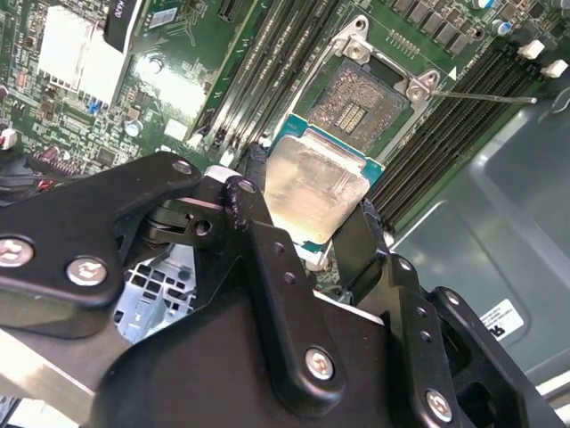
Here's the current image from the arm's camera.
From where the picture was taken, point (181, 267) is about 328 mm away.
Of point (233, 345) and point (195, 226), the shallower in depth is point (233, 345).
Between point (285, 251) and point (130, 337), the one lying at greater depth is point (130, 337).
The scene depth at point (21, 177) is 253 mm.
The depth of point (373, 349) is 82 mm.
